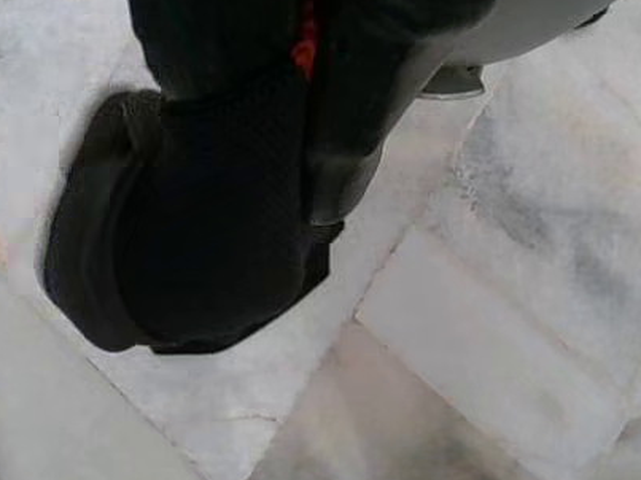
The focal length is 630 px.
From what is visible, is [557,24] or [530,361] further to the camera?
[530,361]

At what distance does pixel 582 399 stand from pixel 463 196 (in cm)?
25.2

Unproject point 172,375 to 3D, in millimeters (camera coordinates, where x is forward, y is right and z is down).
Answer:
(636, -151, 139)

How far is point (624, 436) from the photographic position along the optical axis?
69.0cm

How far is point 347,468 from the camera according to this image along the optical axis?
664 mm

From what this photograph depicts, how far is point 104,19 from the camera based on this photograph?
0.593 metres

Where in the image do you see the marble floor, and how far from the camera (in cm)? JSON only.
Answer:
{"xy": [517, 340], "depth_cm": 66.7}

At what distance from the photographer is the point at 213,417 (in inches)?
25.36

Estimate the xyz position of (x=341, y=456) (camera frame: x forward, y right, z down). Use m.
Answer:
(0.662, 0.021, 0.227)

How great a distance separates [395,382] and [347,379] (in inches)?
1.95

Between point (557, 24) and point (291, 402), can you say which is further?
point (291, 402)

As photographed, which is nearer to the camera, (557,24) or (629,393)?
(557,24)

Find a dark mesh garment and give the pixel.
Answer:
(201,228)

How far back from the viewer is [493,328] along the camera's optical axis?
663mm

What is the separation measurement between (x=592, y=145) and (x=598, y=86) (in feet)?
0.188

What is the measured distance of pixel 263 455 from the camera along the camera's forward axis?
65.4 cm

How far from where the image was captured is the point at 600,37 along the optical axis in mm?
643

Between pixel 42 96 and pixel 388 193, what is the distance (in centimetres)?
35.2

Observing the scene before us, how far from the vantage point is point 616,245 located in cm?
66.7
